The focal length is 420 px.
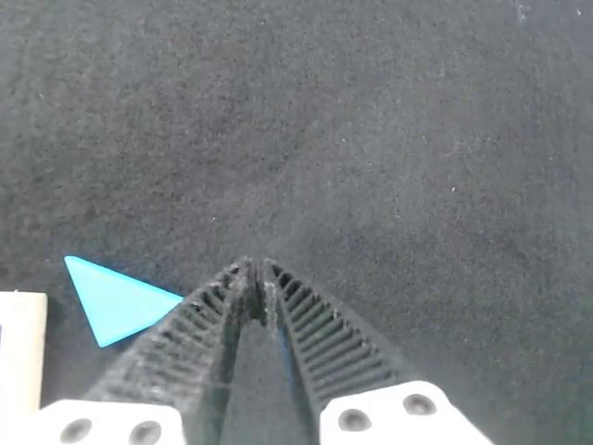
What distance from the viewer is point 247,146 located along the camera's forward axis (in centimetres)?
16.5

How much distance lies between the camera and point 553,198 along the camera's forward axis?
0.170 metres

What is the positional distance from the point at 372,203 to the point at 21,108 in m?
0.141

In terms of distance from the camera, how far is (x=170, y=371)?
89 millimetres

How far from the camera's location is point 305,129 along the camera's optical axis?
0.548 feet

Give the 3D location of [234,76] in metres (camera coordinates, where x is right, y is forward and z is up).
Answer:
(-0.029, 0.168, 0.059)

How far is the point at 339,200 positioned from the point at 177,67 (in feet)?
0.275

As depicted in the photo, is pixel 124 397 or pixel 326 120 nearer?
pixel 124 397

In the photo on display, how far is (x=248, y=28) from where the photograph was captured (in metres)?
0.172

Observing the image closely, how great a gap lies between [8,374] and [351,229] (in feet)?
0.425

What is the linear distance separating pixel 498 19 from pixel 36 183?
199 mm

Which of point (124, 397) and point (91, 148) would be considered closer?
point (124, 397)

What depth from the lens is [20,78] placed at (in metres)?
0.163

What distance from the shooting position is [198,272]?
15.7 cm

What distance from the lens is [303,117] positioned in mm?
168

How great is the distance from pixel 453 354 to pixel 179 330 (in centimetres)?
10.7

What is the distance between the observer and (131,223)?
6.20 inches

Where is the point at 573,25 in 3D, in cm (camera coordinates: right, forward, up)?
(11.6, 18.2, 8.6)

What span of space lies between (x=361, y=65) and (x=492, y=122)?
0.193 feet

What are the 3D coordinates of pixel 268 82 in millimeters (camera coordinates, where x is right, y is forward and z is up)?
(-16, 169, 57)
